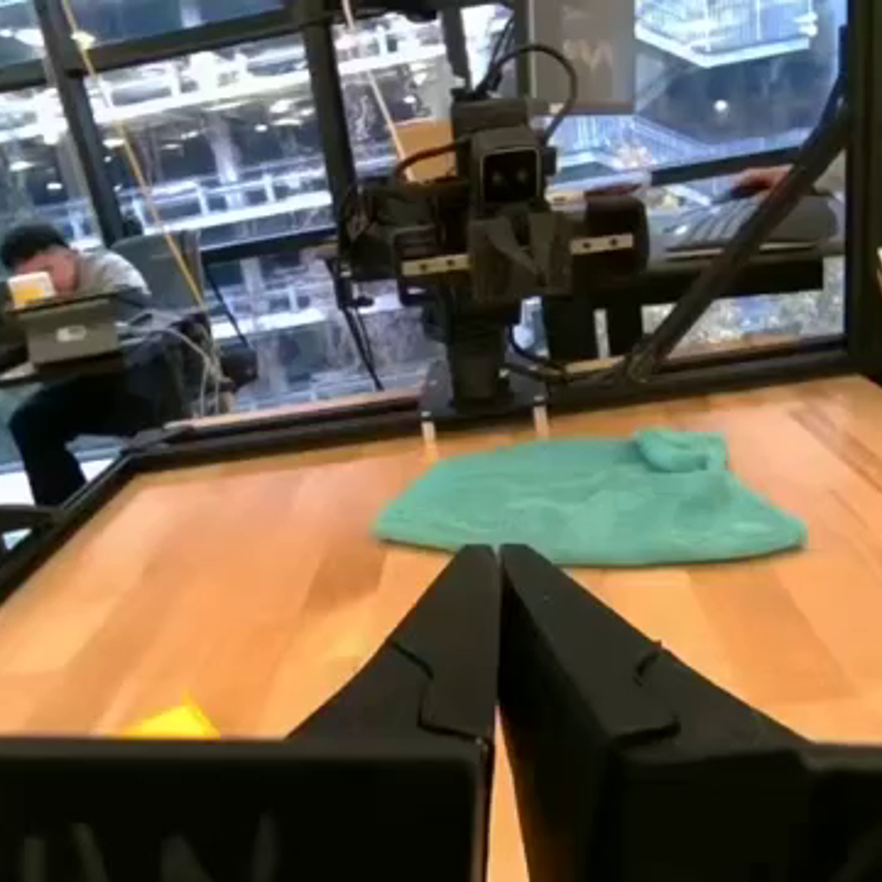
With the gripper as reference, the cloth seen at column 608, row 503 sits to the right.
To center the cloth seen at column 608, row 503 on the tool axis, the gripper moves 11.3 cm right and 16.1 cm down.
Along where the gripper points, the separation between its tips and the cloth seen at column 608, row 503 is 39.1 cm.
